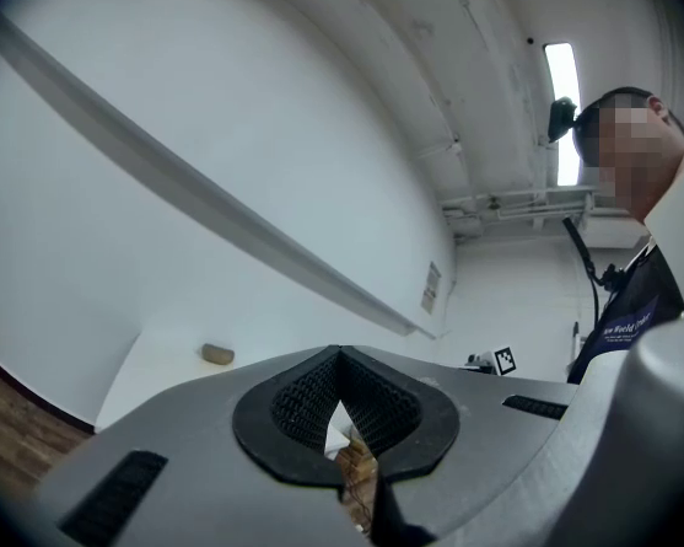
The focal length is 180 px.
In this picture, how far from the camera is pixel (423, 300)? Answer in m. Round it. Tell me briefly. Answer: Estimated at 2.1 m.
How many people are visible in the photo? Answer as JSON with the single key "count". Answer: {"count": 1}
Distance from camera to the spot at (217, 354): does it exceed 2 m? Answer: no
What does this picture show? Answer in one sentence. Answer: A wide-angle view over a grey gripper with black textured fingers shows a white-walled room with a small brownish object on a white surface at left and a person with a device strapped to their head at right.
